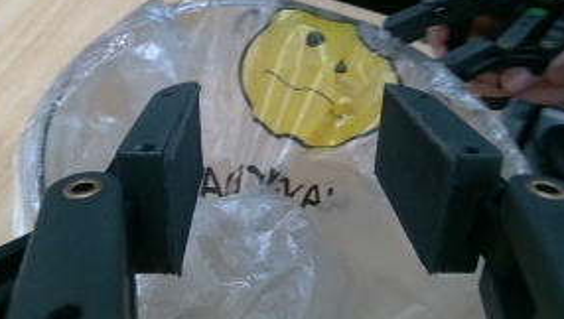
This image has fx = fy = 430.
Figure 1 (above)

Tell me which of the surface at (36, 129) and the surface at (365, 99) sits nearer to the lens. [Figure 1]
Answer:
The surface at (36, 129)
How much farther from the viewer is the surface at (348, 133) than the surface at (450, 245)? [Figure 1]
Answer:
8.2 centimetres
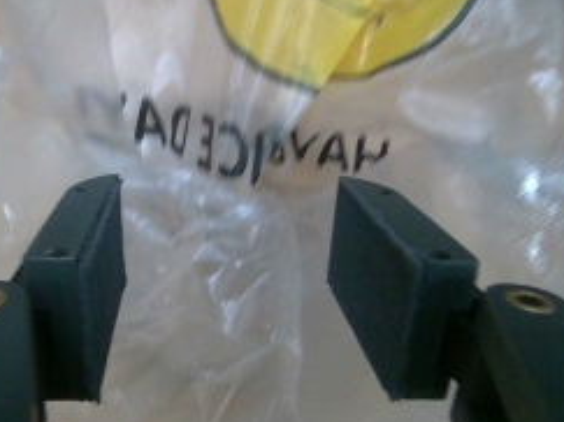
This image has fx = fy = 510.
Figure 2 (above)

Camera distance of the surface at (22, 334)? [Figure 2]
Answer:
6.1 centimetres
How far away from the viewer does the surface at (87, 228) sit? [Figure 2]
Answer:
8.3 centimetres
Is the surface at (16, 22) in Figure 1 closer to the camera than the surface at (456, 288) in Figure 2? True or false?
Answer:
False
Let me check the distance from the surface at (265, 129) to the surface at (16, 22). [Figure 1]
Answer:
34.4 centimetres
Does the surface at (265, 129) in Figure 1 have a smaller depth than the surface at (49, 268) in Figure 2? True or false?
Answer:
False
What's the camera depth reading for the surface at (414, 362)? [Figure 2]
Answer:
8.2 centimetres
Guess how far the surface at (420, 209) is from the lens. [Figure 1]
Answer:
8.9 centimetres
